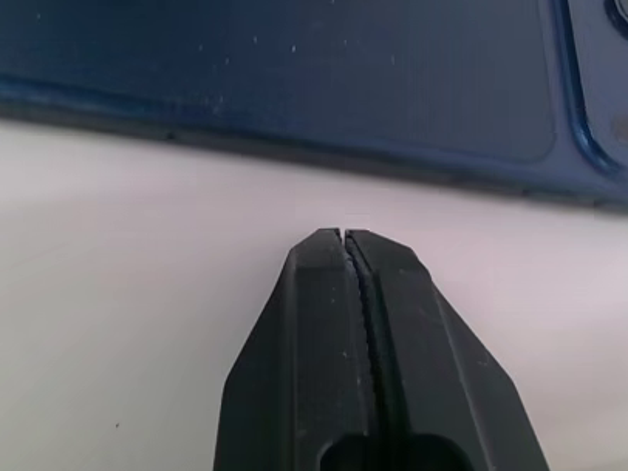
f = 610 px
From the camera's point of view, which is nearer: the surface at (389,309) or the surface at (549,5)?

The surface at (389,309).

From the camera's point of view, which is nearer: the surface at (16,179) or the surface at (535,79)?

The surface at (16,179).

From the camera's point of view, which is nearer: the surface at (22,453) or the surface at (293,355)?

The surface at (293,355).

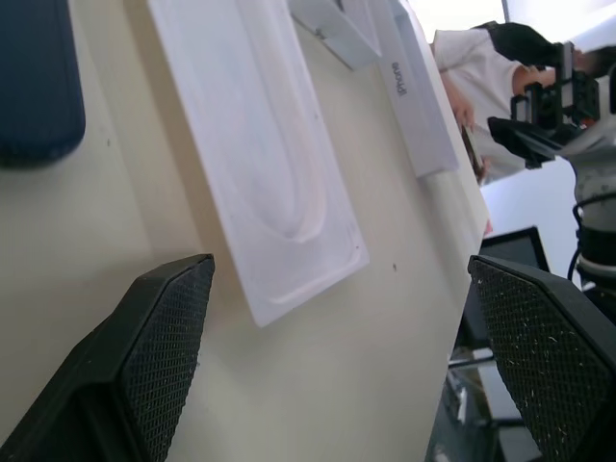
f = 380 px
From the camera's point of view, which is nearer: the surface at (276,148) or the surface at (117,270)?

The surface at (117,270).

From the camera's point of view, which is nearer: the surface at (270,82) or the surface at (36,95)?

The surface at (36,95).

